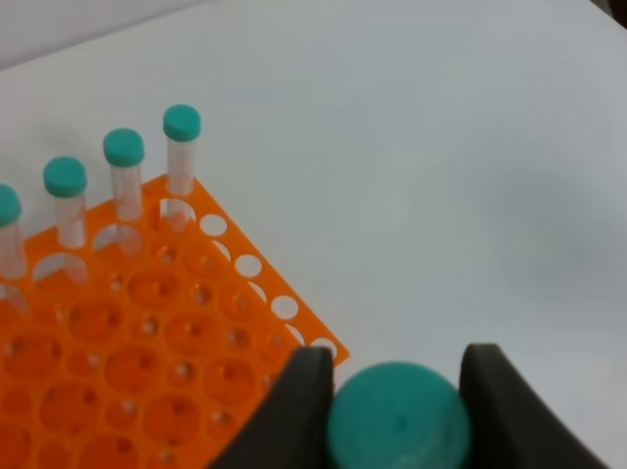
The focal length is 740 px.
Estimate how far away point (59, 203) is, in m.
0.380
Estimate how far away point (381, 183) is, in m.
0.553
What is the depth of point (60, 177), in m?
0.369
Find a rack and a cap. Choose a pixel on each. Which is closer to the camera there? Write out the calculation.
Rack: pixel (113, 373), depth ≈ 40.3 cm
Cap: pixel (400, 432), depth ≈ 10.2 cm
Compare the depths: 10.2 < 40.3
Answer: cap
